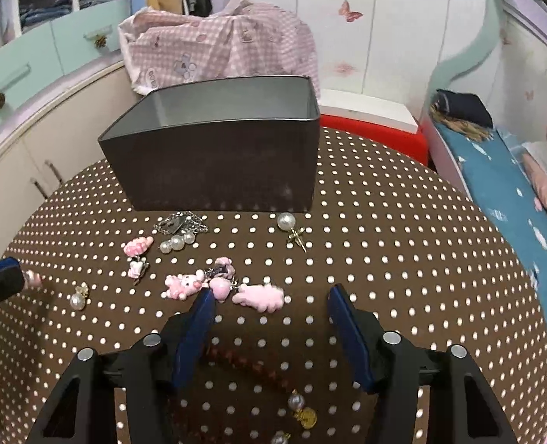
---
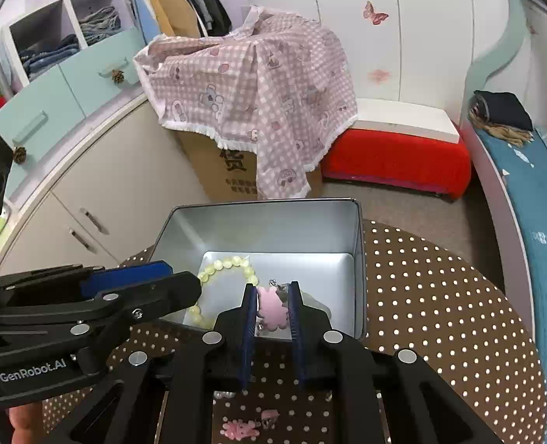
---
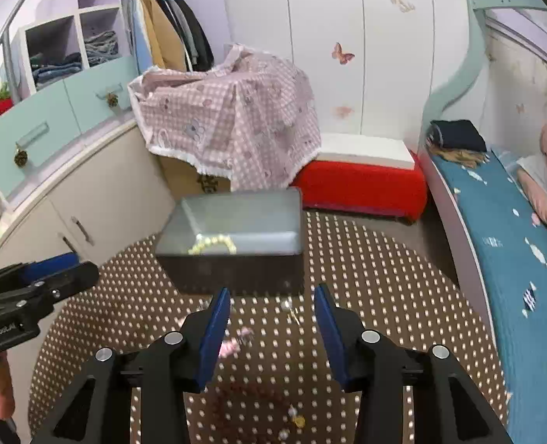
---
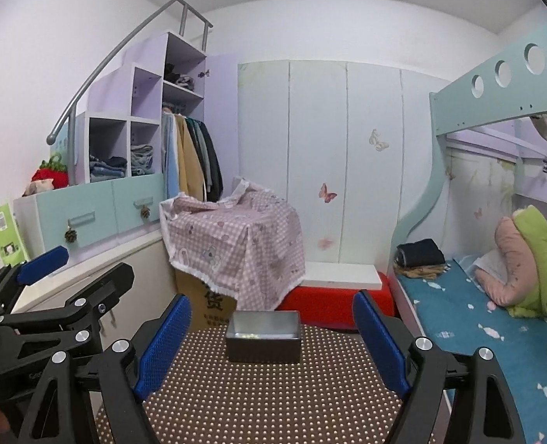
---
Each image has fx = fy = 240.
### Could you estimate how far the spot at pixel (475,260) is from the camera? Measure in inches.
50.3 inches

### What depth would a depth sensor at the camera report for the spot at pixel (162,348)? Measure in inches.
3.2 inches

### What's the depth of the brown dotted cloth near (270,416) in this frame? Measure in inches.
11.3 inches

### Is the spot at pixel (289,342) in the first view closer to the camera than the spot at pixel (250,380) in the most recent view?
yep

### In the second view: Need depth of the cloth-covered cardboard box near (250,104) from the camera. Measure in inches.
23.2 inches

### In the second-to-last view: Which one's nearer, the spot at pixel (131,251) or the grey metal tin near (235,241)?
the grey metal tin near (235,241)

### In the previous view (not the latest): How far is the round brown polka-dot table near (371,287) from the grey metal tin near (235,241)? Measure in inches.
5.8 inches

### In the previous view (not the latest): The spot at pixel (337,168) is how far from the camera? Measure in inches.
45.4 inches

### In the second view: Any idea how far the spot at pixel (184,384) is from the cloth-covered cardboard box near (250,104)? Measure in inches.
25.4 inches

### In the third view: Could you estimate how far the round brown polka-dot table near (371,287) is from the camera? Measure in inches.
9.1 inches

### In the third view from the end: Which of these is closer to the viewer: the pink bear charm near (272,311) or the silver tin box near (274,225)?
the pink bear charm

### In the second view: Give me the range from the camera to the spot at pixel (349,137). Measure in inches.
39.3 inches

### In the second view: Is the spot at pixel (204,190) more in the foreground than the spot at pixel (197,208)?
nope

